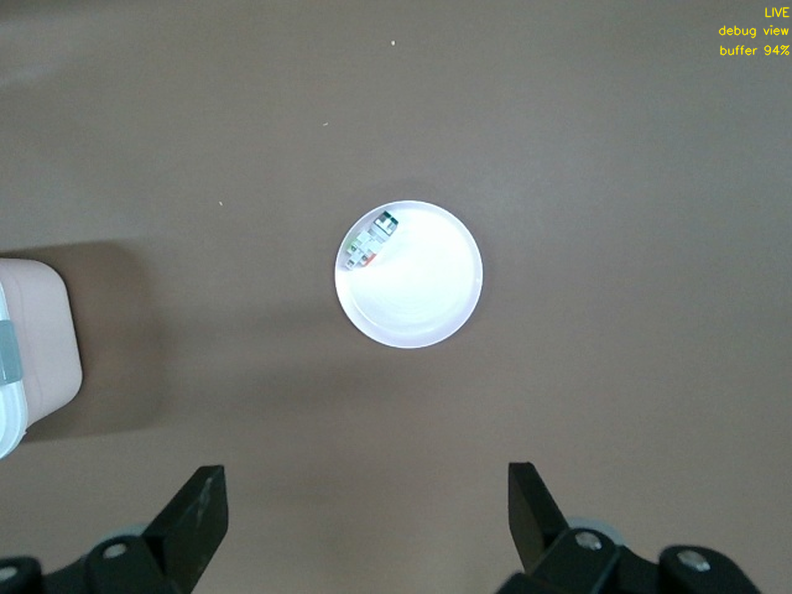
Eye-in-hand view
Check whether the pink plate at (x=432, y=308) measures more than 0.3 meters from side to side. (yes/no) no
